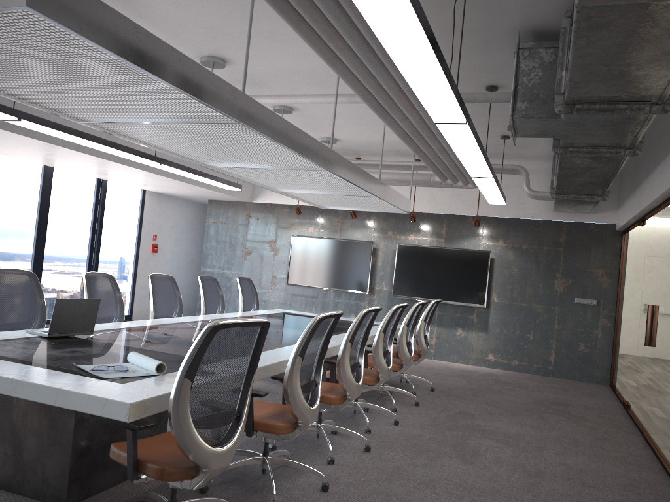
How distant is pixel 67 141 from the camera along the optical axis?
22.9ft

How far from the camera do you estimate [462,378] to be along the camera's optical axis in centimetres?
841

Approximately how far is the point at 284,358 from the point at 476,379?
508cm

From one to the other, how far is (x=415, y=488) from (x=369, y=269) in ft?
21.6

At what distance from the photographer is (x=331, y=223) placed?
1081cm

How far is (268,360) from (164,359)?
71cm

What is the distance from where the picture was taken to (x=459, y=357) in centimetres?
987

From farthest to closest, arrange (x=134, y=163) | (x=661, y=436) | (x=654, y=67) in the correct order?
(x=134, y=163) > (x=661, y=436) > (x=654, y=67)

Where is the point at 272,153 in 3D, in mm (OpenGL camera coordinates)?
(-512, 802, -4758)

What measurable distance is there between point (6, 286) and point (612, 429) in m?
5.98

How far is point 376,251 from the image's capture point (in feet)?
34.4

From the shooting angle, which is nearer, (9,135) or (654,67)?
(654,67)

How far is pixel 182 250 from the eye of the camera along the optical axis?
1252 cm

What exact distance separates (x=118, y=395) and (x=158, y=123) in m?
2.10

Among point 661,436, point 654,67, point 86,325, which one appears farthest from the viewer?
point 661,436

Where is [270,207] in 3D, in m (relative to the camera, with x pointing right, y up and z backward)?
(-1.25, 0.84, -11.26)

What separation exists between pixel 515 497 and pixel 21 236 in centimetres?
793

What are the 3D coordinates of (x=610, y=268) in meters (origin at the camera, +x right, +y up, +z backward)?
(4.35, -0.28, -9.16)

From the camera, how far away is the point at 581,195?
24.6 ft

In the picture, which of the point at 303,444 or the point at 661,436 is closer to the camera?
the point at 303,444

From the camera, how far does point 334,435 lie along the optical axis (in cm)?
498

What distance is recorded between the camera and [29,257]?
8.95 meters

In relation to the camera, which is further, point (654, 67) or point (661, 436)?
point (661, 436)
